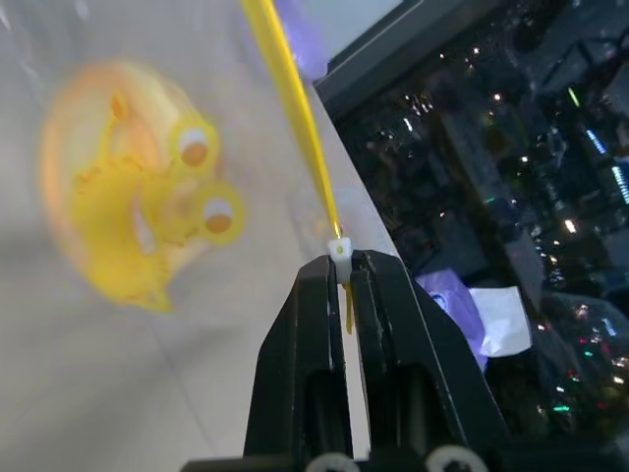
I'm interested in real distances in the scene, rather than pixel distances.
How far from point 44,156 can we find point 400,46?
2.890 feet

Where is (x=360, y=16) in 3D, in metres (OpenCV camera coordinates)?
(0.098, -0.443, 0.779)

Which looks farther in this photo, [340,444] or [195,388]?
[195,388]

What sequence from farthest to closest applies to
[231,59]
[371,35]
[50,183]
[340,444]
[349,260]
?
[371,35] > [231,59] > [50,183] > [349,260] > [340,444]

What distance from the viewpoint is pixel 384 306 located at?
2.81 inches

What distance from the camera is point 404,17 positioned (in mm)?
824

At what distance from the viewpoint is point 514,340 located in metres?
0.486

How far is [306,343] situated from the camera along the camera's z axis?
0.220ft

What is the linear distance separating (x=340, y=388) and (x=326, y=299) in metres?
0.017

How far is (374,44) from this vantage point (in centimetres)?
88.7

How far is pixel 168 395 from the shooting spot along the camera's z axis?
0.221 meters

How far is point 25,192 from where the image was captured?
0.204m

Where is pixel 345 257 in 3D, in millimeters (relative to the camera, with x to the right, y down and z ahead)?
(8, 6, 97)

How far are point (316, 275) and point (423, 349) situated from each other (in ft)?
0.094

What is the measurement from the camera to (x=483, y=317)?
518 mm

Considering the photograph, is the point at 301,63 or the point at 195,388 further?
the point at 301,63

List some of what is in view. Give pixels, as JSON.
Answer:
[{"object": "orange snack", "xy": [97, 186]}]

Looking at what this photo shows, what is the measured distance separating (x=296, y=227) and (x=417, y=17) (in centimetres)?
67.6
